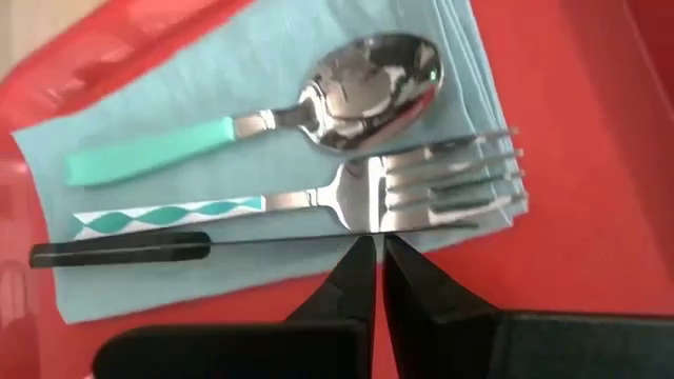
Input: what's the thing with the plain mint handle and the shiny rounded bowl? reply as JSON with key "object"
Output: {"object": "spoon"}
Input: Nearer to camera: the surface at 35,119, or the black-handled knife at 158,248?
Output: The black-handled knife at 158,248 is nearer the lens.
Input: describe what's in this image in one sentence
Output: A wrist or gripper camera looks down at cutlery laid on a light teal napkin in a red tray, with black gripper jaws at the bottom edge.
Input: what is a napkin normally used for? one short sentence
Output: It's used for wiping your mouth and hands at a meal.
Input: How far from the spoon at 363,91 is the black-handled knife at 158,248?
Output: The distance is about 11.0 cm.
